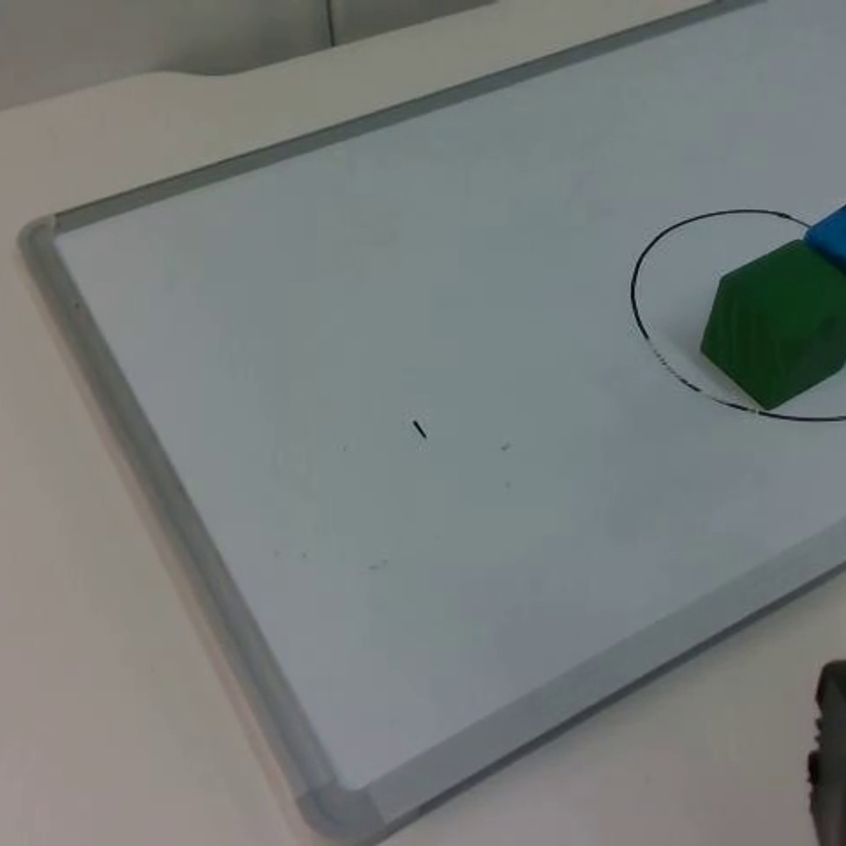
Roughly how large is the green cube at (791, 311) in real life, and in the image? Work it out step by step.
Physical size ~ 6.7 cm
Endpoints: (732, 377), (833, 266)
Apparent size = sqrt((833 - 732)**2 + (377 - 266)**2) = 150 px
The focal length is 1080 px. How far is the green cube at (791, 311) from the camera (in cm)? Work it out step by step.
Distance = focal length * physical size / apparent size = 1080 * 6.7 / 150 = 48.2 cm
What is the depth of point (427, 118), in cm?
66.8
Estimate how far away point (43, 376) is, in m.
0.53
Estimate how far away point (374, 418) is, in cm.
50.8
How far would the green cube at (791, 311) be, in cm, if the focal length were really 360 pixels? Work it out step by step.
Distance = focal length * physical size / apparent size = 360 * 6.7 / 150 = 16.1 cm
